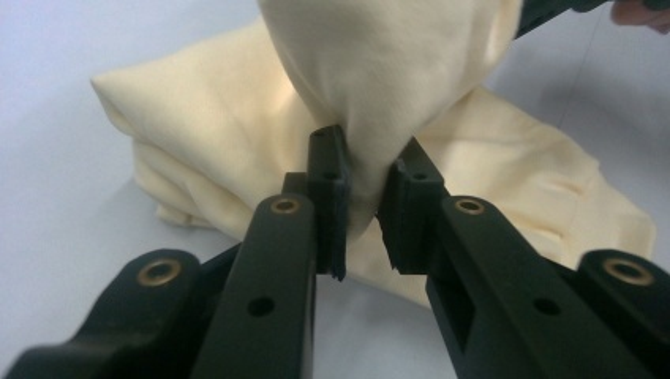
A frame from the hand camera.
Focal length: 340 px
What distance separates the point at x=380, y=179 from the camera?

97 mm

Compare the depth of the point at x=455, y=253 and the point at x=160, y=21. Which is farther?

the point at x=160, y=21

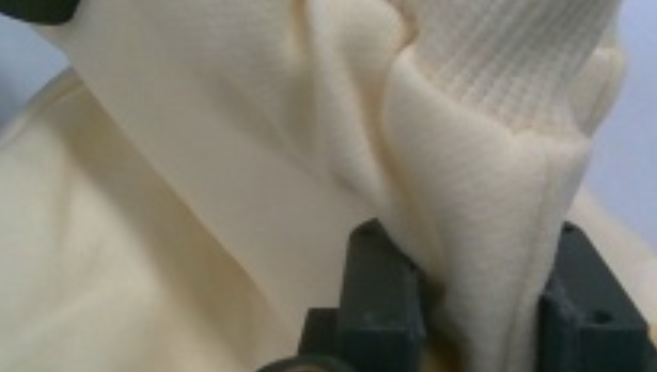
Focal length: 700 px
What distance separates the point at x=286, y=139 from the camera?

95 mm

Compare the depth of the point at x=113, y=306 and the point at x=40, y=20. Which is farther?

the point at x=113, y=306

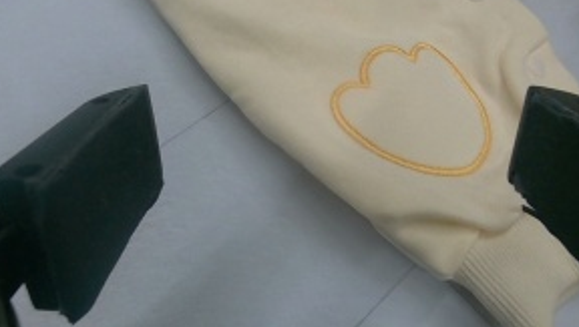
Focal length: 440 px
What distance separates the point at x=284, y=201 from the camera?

159 mm

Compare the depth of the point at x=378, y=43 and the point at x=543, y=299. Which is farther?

the point at x=378, y=43

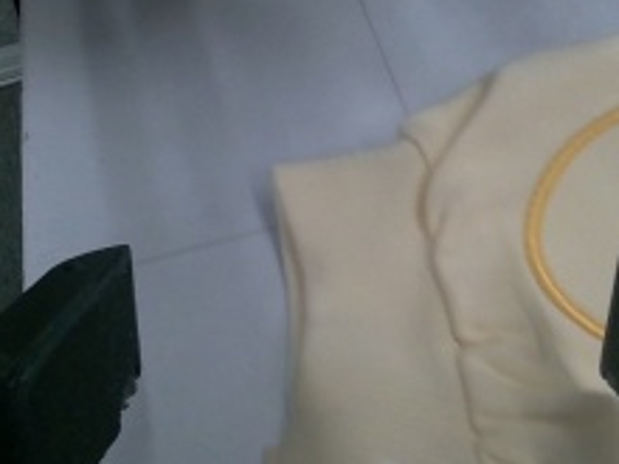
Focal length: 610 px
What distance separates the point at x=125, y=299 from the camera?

93 mm

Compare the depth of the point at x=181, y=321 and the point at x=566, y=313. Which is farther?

the point at x=181, y=321

